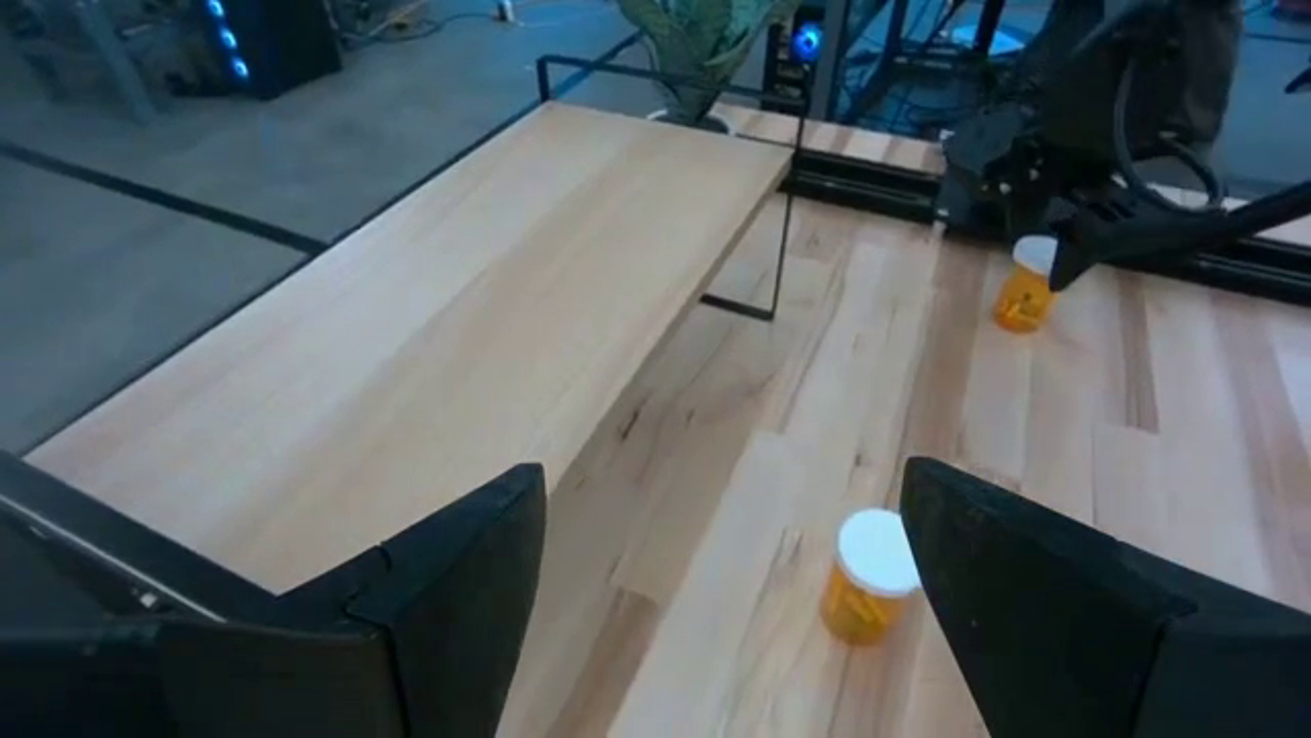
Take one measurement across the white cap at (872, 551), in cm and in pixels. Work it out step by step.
Physical size ~ 4.3 cm
Edges: (860, 511), (886, 595)
Size in pixels = sqrt((886 - 860)**2 + (595 - 511)**2) = 88 px
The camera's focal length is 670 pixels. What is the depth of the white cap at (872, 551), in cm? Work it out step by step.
Distance = focal length * physical size / size in pixels = 670 * 4.3 / 88 = 32.7 cm
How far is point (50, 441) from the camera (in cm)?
25.9
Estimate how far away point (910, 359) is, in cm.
51.6
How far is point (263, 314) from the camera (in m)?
0.319
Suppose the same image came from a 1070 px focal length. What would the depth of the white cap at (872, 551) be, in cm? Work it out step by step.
Distance = focal length * physical size / size in pixels = 1070 * 4.3 / 88 = 52.3 cm
